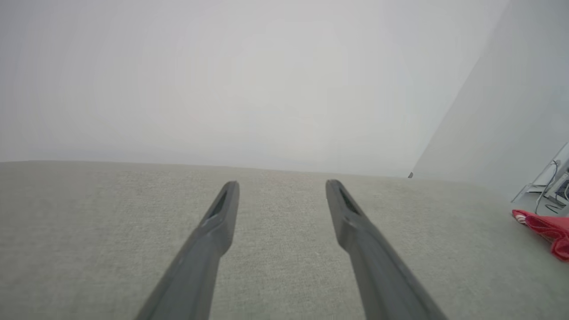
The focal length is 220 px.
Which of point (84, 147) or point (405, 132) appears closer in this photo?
point (84, 147)

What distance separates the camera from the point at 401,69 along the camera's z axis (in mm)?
490

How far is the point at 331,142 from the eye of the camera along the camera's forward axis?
1.775 ft

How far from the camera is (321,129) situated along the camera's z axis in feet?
1.69

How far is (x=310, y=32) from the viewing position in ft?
1.30

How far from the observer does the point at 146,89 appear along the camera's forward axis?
37.9 centimetres

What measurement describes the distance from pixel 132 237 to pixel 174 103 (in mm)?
272

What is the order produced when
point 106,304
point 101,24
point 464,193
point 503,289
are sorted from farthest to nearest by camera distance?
point 464,193 → point 101,24 → point 503,289 → point 106,304

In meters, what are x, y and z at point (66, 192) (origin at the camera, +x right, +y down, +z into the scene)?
(-0.248, 0.045, 0.237)

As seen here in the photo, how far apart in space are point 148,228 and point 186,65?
0.916 feet

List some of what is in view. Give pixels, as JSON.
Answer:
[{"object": "garment", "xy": [544, 229]}]

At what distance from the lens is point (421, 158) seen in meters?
0.65

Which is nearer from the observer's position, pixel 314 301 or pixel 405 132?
pixel 314 301

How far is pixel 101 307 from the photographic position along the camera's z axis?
148 millimetres

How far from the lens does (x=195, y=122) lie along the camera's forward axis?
1.412ft

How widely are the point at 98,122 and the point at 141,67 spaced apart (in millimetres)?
134

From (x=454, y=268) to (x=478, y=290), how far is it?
0.03m

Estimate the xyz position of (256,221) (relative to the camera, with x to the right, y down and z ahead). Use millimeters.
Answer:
(-30, 77, 244)
